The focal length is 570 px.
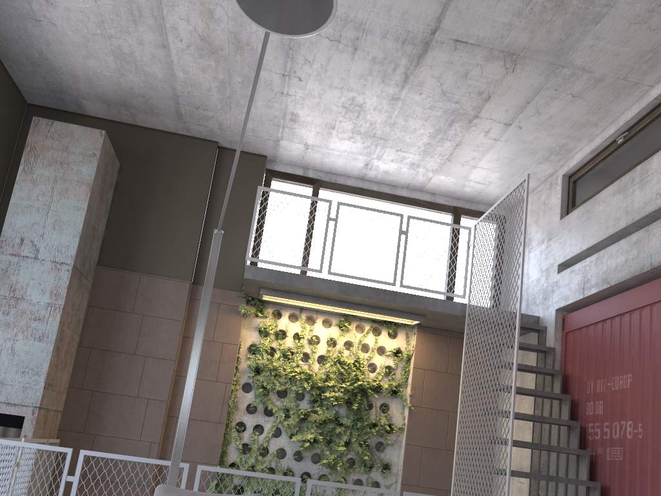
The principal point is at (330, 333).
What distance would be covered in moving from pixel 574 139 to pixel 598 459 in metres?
3.59

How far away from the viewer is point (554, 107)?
19.7 ft

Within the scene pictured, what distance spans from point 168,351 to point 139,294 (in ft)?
2.65

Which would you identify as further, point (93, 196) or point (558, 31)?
point (93, 196)

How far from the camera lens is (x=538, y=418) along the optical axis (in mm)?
5774

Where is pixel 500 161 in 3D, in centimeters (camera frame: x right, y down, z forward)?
(215, -218, 715)

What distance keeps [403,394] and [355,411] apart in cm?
69

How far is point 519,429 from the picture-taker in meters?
7.07

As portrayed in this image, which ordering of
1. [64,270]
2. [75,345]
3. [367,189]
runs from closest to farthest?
[64,270] → [75,345] → [367,189]

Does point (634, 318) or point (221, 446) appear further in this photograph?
point (221, 446)

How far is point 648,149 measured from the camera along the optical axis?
560 cm

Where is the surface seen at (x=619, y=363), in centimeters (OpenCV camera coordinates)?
(283, 29, 554)

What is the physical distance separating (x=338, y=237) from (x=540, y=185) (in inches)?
110

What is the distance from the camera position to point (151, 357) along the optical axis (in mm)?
6918

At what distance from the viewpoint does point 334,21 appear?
5.23 metres

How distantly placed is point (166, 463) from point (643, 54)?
5592mm

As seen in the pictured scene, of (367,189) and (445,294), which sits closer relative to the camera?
(445,294)

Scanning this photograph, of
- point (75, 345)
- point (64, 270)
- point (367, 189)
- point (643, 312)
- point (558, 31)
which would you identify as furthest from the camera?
point (367, 189)

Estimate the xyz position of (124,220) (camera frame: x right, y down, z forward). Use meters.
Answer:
(-2.61, -1.43, 7.20)

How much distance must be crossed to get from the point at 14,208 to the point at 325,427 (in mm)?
4400

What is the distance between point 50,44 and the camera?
6.10m

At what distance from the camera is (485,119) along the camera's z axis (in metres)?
6.36

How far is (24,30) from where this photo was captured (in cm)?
593
